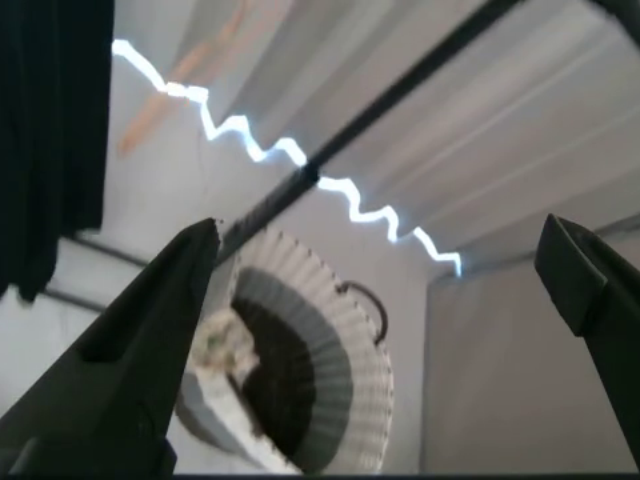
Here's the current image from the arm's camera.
- camera-to-surface at (83, 283) distance: 1.049 m
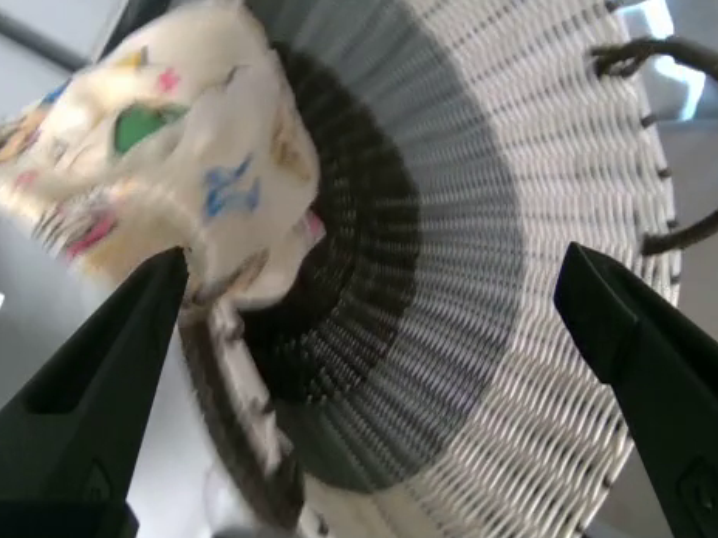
- camera-to-surface at (167, 31) distance: 0.177 m
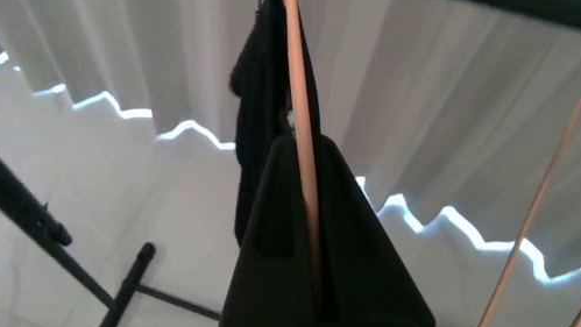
- camera-to-surface at (7, 186) distance: 0.508 m
